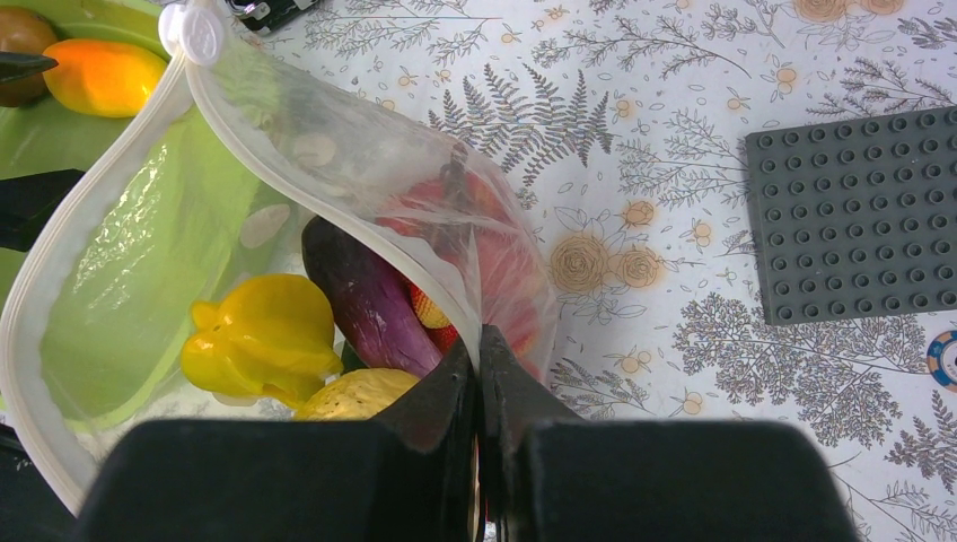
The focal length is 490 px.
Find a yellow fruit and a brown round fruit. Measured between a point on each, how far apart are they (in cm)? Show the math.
Yellow fruit: pixel (104, 78), depth ≈ 36.7 cm
Brown round fruit: pixel (28, 36), depth ≈ 38.7 cm
Offset in the image plane ≈ 8.5 cm
Depth offset = 38.7 - 36.7 = 2.0 cm
Total distance = √(offset in the image plane² + depth offset²) = √(8.5² + 2.0²) = 8.7 cm
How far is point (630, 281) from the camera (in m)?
0.341
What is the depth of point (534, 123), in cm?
36.8
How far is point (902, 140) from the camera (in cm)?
30.6
